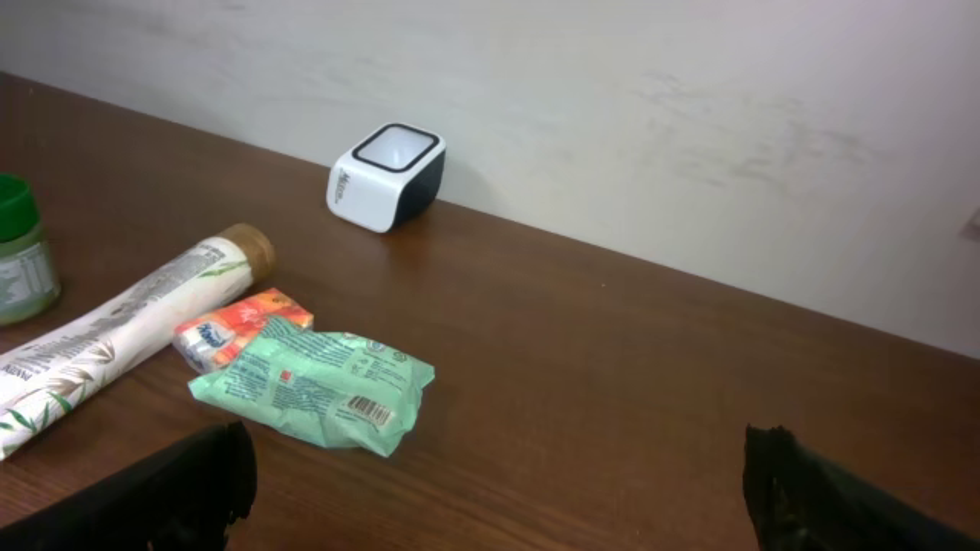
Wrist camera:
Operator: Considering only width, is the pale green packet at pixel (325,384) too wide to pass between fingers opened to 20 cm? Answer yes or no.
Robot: no
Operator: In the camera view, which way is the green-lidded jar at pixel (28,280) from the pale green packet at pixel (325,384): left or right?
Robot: left
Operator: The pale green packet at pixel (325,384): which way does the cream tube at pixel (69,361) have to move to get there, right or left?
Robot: right
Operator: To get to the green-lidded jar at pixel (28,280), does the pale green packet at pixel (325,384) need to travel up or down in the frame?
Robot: up
